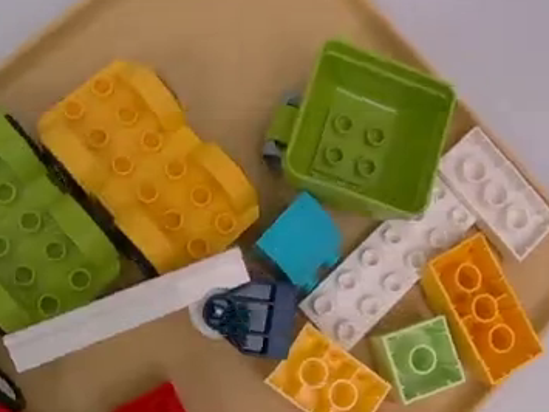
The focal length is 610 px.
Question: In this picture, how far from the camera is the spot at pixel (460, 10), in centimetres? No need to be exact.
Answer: 34 centimetres.

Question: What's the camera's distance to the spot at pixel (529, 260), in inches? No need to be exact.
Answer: 12 inches.

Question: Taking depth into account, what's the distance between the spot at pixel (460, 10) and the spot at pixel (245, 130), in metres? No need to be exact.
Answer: 0.14 metres.

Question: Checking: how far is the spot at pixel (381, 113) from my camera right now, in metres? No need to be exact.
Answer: 0.29 metres.

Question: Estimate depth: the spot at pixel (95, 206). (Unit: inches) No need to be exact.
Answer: 10 inches.

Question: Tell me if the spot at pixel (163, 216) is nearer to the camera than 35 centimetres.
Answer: Yes.

